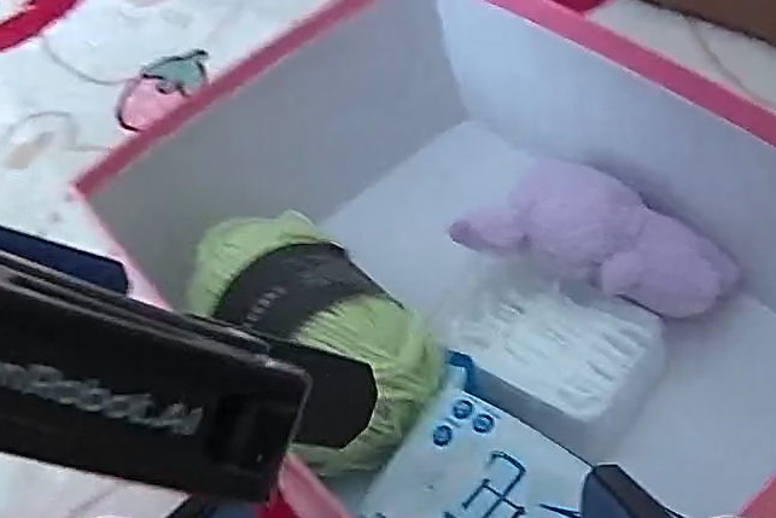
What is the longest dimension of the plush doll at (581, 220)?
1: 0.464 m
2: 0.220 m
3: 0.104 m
3: 0.104 m
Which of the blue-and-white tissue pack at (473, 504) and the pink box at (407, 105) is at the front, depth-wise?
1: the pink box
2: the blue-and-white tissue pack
2: the blue-and-white tissue pack
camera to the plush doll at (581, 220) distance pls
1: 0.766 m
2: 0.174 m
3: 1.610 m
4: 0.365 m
4: 0.365 m
